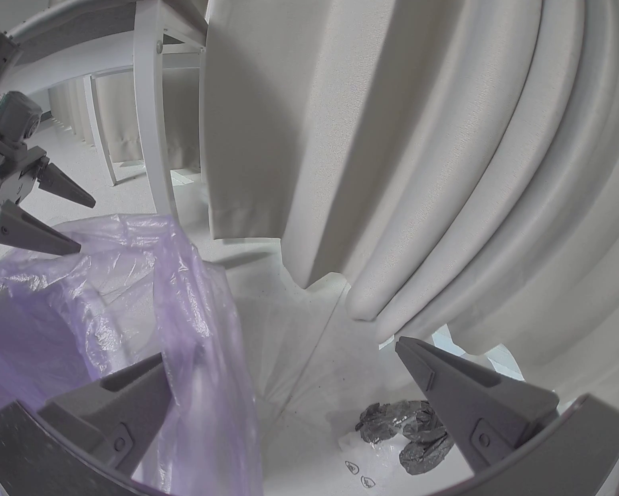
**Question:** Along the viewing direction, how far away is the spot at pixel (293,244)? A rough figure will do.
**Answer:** 37 cm

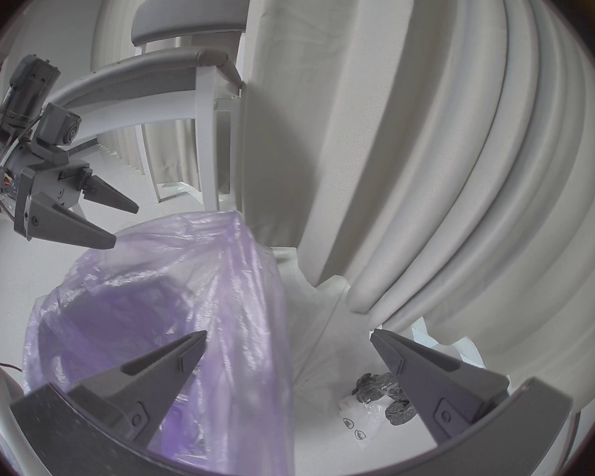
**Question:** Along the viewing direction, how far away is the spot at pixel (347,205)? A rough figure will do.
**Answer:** 28 cm

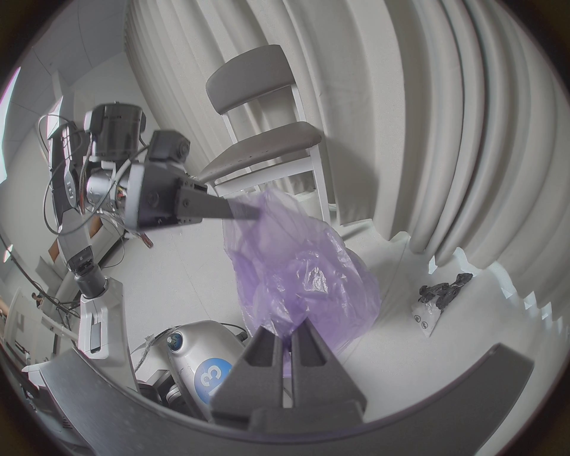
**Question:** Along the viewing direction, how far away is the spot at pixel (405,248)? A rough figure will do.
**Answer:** 51 cm

